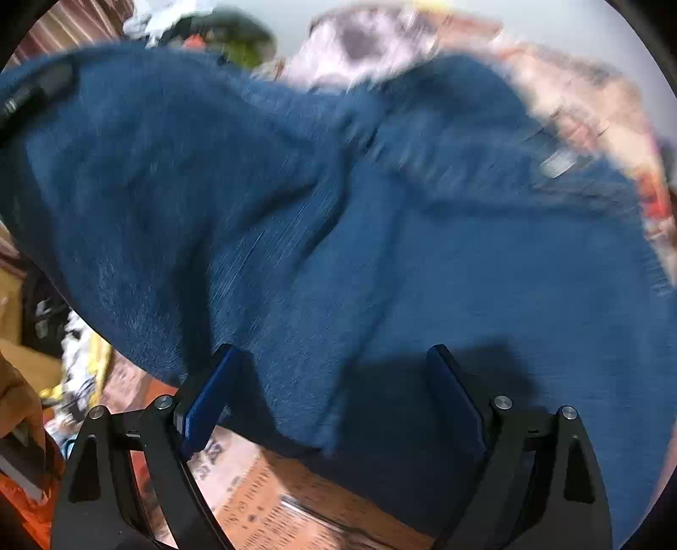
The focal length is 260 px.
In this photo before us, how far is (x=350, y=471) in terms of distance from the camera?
0.333 ft

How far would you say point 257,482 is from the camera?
11.5 centimetres

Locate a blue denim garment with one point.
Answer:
(381, 237)

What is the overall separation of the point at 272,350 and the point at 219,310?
0.03 metres

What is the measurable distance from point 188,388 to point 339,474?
0.09 m

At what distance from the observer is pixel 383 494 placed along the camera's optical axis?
0.298 ft

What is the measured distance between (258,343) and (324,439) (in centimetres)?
5.7

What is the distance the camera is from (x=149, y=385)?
25.7 centimetres

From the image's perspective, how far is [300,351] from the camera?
0.392 feet

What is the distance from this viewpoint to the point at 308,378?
0.12m

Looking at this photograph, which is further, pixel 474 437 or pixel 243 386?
pixel 243 386

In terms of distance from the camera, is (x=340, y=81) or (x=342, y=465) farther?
(x=340, y=81)

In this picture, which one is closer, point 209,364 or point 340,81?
point 209,364

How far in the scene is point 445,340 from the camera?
0.372ft

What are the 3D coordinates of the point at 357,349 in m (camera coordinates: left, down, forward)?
(-0.013, 0.033, 0.121)

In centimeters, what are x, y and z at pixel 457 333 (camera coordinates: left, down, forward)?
(-6.1, 2.5, 11.3)

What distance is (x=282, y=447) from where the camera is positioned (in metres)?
0.11

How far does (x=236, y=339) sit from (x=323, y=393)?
4.9 cm
